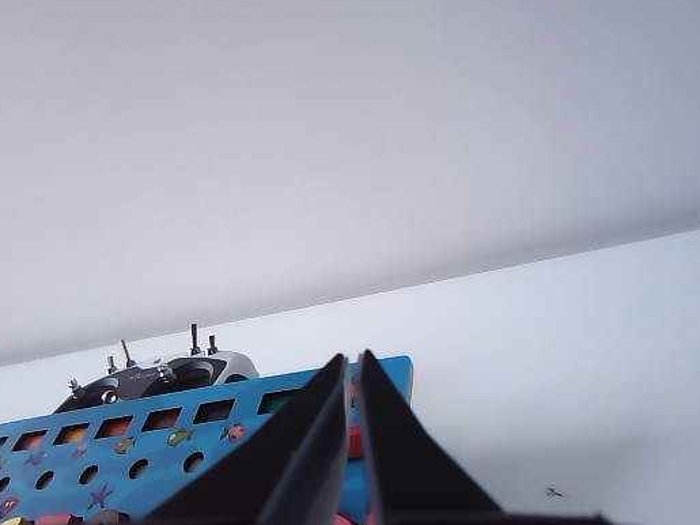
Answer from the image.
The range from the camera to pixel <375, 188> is 61 centimetres.
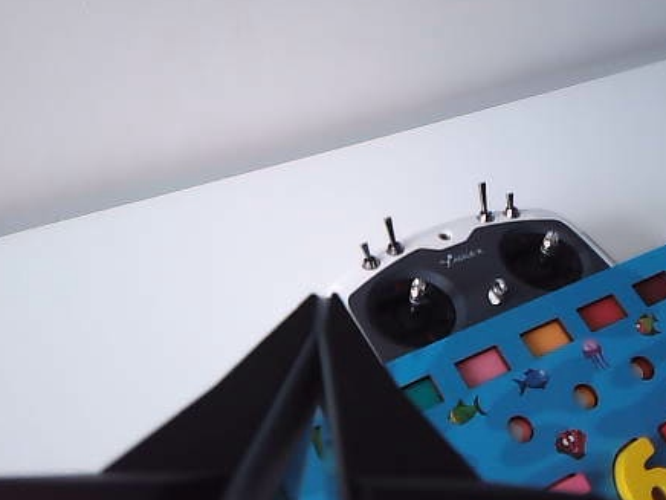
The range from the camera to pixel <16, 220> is 50 centimetres.
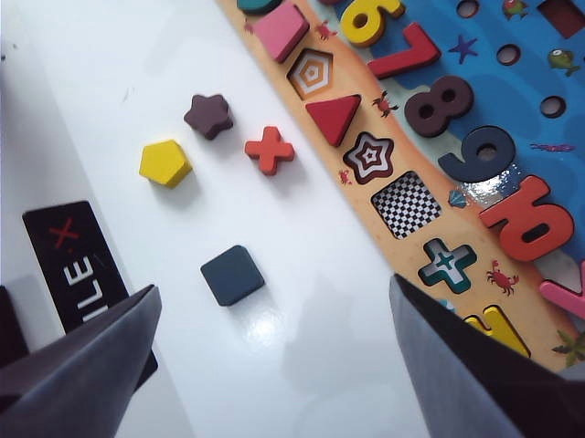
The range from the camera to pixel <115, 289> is 29 centimetres.
